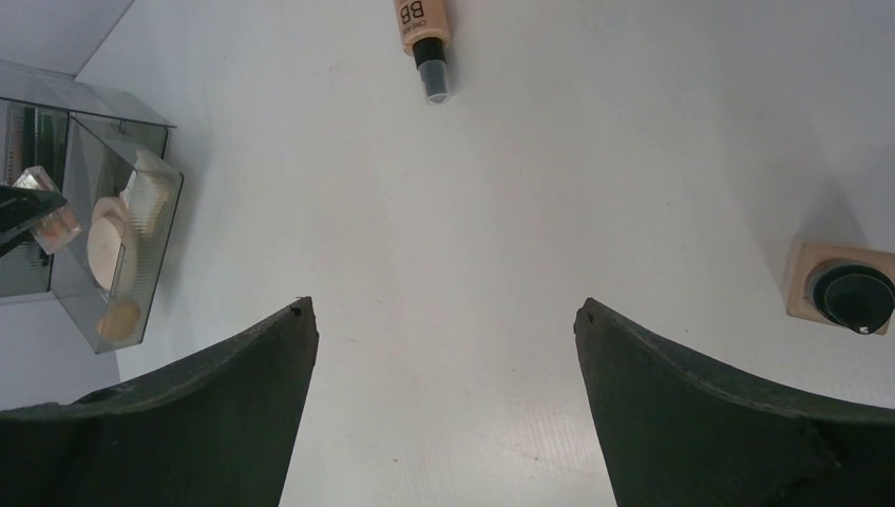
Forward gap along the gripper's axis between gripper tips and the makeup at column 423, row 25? 24.5 centimeters
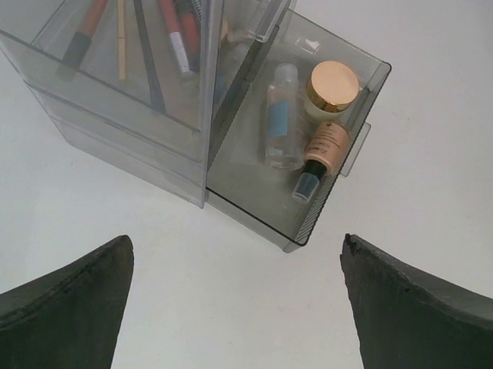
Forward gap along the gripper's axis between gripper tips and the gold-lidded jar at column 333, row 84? 26.4 centimeters
